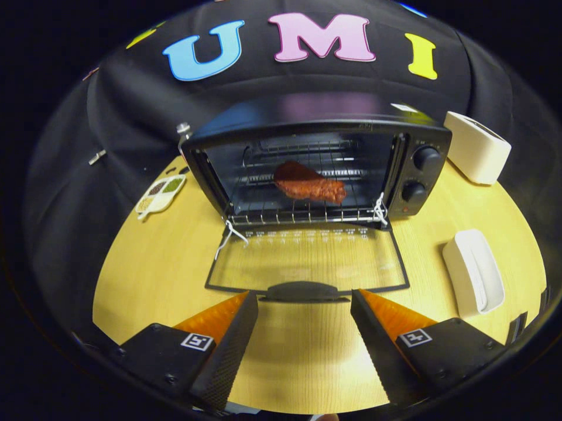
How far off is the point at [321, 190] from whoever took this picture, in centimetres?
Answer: 24.7 cm
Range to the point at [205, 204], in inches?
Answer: 15.9 in
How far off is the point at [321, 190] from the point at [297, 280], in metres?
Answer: 0.143 m
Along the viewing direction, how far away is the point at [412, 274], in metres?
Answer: 0.206 m
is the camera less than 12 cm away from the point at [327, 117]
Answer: no
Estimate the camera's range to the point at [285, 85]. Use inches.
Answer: 20.7 in
